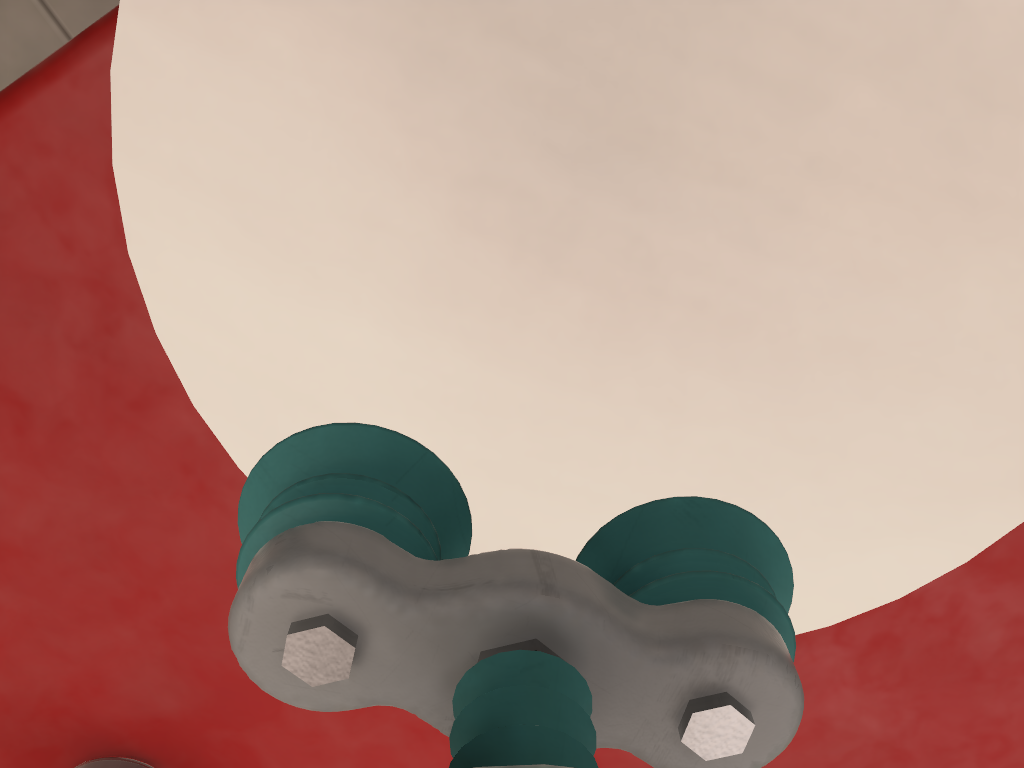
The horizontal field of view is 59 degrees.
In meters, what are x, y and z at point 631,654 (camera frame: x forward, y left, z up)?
(0.107, -0.014, -0.032)

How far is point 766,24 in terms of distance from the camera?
0.199 meters

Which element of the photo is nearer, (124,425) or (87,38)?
(87,38)

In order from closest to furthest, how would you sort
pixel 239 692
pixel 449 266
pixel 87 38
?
pixel 449 266, pixel 87 38, pixel 239 692

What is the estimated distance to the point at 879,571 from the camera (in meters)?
0.259

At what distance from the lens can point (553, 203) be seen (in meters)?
0.214

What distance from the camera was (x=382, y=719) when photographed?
61.6cm

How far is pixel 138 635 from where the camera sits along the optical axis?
0.587m

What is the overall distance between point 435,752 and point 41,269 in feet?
1.305

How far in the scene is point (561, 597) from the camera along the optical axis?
4.11 inches

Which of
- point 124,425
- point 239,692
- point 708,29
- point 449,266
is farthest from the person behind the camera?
point 239,692

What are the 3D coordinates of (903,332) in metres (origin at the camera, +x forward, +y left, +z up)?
(0.228, -0.098, 0.013)

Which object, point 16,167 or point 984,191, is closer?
point 984,191

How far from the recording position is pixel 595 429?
23.8 centimetres

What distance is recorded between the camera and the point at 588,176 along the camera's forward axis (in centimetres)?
21.2

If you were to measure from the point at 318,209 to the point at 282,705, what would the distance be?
0.484 metres

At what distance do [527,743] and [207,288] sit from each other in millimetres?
165

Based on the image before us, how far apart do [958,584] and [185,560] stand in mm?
483

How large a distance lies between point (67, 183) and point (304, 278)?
0.317 metres

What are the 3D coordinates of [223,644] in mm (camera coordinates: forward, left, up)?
(590, 186, -168)

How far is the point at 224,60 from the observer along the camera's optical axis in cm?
20.2

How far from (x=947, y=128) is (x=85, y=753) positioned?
0.653m
